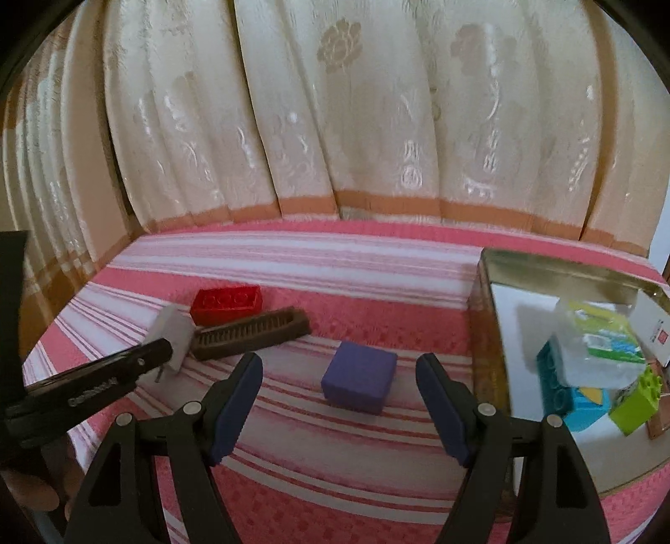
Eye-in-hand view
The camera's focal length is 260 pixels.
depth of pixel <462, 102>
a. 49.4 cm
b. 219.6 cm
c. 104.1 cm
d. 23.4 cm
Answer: d
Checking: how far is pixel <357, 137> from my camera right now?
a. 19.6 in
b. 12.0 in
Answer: b
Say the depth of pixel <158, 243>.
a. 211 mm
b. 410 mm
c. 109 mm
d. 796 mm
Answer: b
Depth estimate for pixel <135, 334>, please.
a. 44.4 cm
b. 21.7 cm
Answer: b
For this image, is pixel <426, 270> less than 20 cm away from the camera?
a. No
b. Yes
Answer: a
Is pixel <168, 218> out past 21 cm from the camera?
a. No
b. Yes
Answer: b
